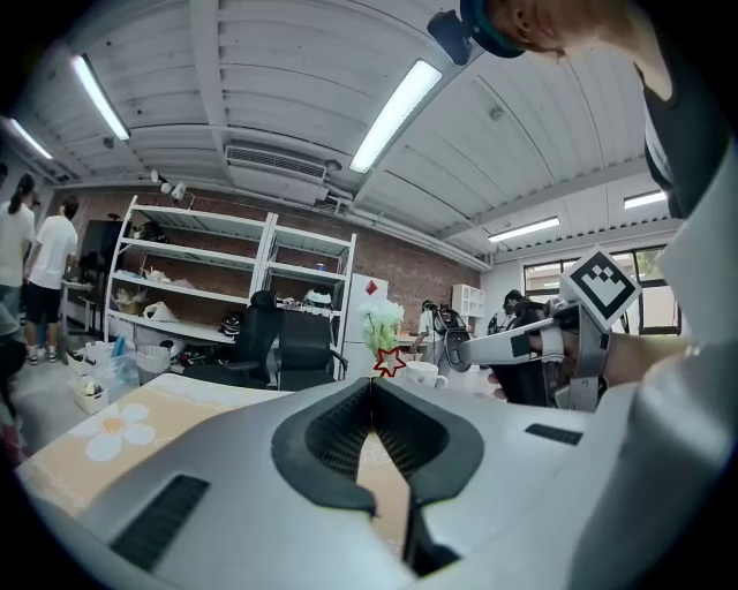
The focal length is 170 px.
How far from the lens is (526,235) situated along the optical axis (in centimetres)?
265.8

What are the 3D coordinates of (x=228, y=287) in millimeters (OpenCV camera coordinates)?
(-1819, -87, 1898)

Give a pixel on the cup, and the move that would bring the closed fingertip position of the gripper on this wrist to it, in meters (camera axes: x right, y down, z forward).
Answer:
(424,372), offset (0.149, 0.170, 0.346)

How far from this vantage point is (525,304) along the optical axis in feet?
1.933

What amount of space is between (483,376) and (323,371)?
118.05 inches

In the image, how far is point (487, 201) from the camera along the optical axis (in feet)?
6.867

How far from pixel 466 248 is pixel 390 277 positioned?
87.65 inches

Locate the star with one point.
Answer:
[390, 361]

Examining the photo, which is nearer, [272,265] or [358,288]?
[272,265]

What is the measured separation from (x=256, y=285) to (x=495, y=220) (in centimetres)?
333.0

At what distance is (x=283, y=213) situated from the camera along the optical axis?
2291 millimetres

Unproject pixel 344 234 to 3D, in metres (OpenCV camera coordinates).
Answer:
(-0.401, -0.958, 2.682)

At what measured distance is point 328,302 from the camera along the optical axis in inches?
77.56

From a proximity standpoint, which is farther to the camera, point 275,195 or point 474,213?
point 474,213

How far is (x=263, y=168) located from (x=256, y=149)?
10.48 inches

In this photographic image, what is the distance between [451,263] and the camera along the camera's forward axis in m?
3.707

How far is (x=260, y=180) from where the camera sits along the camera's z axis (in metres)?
1.785

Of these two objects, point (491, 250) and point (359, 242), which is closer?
point (359, 242)

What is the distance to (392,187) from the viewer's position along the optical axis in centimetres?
223.8
